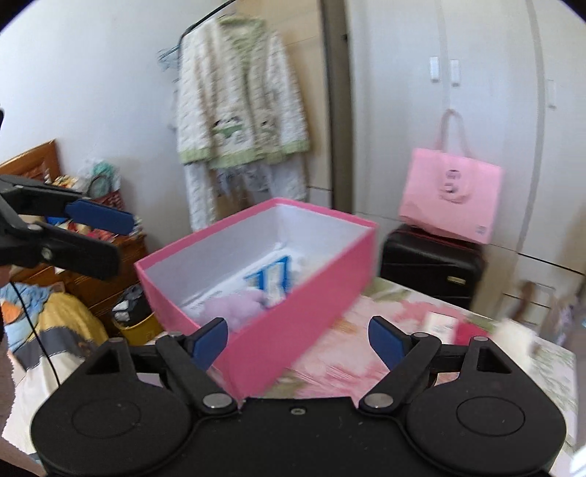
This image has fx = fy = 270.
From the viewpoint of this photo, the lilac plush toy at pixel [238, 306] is 33.3 cm away.
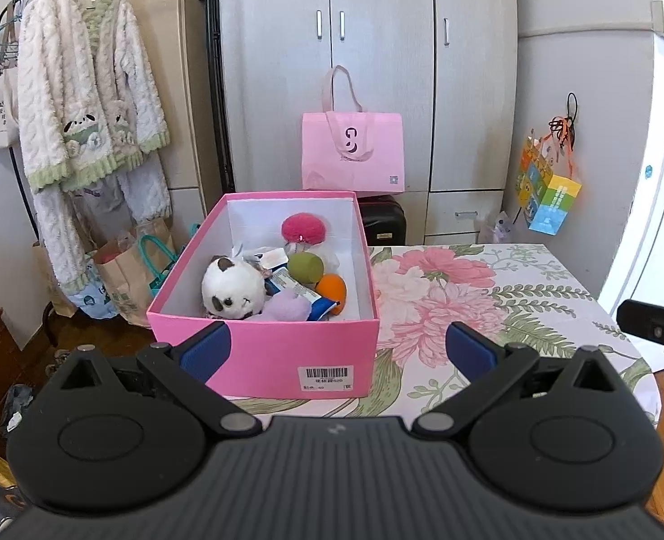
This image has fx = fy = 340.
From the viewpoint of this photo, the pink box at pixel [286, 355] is 28.2 cm away.
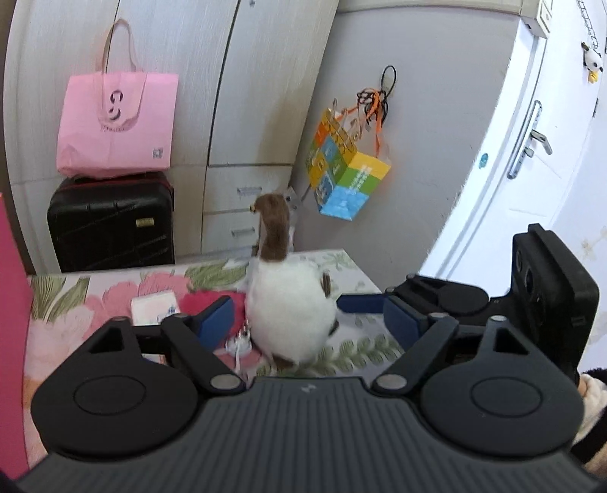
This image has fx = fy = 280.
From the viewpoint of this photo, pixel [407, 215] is 64.8 cm away.
